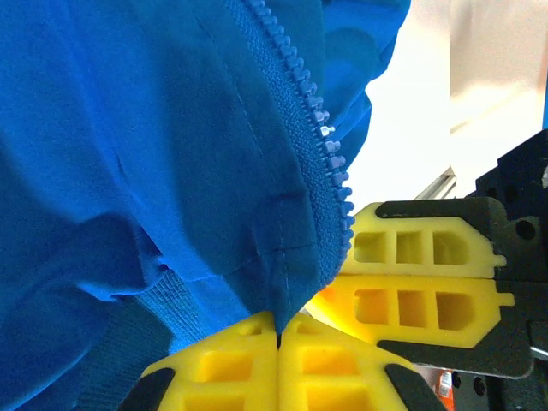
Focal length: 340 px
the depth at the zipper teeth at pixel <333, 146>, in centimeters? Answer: ~8.7 cm
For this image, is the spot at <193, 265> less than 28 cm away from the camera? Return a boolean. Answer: true
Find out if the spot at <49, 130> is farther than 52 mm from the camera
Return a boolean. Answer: true
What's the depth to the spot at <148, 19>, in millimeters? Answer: ~85 mm
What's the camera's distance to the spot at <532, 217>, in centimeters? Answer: ~10.6 cm
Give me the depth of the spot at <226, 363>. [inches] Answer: ~2.9 in
